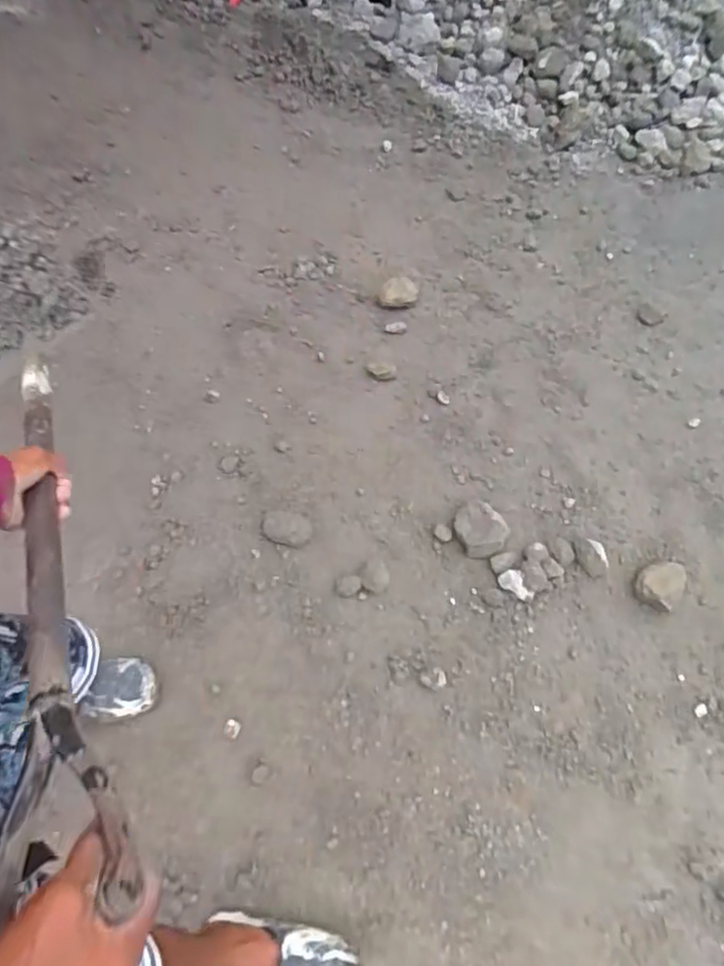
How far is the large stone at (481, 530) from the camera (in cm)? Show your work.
Edge pixels: (465, 504), (495, 555)
True size ≈ 13.1 cm
Size in the image = √((495 − 465)² + (555 − 504)²) = 59 px
Focal length ≈ 600 px
Distance = focal length × true size ÷ size in the image = 600 × 13.1 ÷ 59 = 133.2 cm
